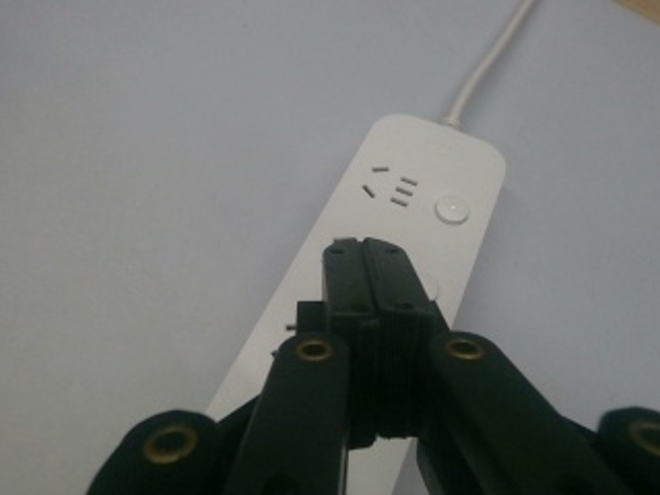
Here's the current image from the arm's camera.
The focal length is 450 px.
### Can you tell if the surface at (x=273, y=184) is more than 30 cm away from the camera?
No.

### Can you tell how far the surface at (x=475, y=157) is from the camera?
About 21.3 cm.

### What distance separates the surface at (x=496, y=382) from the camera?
About 6.4 cm.

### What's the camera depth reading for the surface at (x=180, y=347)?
About 19.2 cm.

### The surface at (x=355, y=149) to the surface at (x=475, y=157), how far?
About 6.8 cm.

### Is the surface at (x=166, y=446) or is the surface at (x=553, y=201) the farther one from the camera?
The surface at (x=553, y=201).

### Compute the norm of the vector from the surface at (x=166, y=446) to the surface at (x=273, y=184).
About 19.2 cm.

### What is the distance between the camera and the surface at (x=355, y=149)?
About 25.3 cm.

